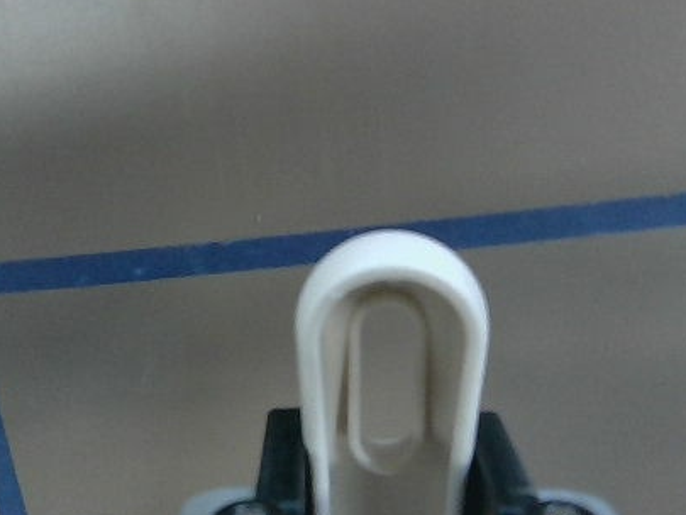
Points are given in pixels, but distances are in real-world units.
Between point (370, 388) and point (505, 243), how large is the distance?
6.3cm

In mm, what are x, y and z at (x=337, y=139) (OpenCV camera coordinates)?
(-2, -35, 237)

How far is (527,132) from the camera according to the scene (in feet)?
0.760

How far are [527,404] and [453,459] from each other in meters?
0.118

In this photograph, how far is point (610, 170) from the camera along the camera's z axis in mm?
234

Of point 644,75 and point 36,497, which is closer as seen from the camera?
point 644,75

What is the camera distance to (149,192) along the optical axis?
0.240 m

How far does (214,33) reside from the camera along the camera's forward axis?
228 millimetres

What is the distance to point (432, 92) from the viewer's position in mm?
230

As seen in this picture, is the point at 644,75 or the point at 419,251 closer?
the point at 419,251

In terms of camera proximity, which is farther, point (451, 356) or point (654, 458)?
point (654, 458)

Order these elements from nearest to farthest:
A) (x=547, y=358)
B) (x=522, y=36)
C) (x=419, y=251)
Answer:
(x=419, y=251) < (x=522, y=36) < (x=547, y=358)

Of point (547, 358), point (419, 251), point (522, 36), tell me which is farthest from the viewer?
point (547, 358)

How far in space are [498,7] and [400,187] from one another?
0.058 meters

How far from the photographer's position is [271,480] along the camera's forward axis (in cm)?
12.5

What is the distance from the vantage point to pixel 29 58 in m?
0.225

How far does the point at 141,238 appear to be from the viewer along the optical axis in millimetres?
243

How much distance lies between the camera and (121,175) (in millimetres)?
237

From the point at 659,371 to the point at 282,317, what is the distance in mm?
122

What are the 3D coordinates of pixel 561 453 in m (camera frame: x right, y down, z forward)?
(0.071, 0.064, 0.256)

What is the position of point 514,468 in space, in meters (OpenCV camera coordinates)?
(0.029, 0.035, 0.131)

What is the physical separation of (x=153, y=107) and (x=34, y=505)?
141 mm

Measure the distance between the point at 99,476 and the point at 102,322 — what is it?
0.175 feet
